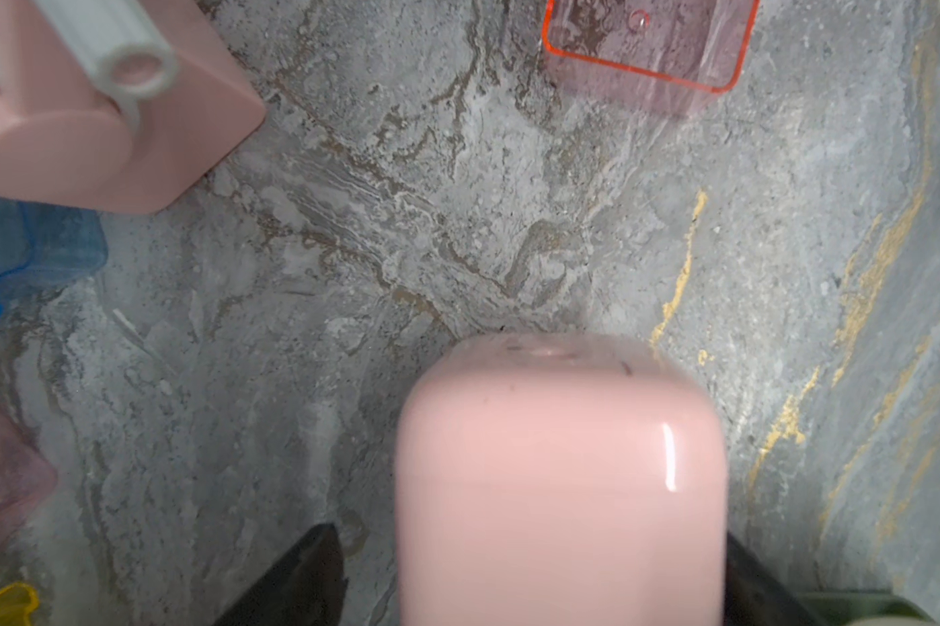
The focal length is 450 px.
Question: Vertical misalignment, gripper frame, to the pink pencil sharpener at (559, 515): how much and which way? A rough figure will do. Use a full sentence.
Answer: For the arm to point straight at the pink pencil sharpener at (559, 515), its up/down shift in the gripper's own frame is 3 cm up.

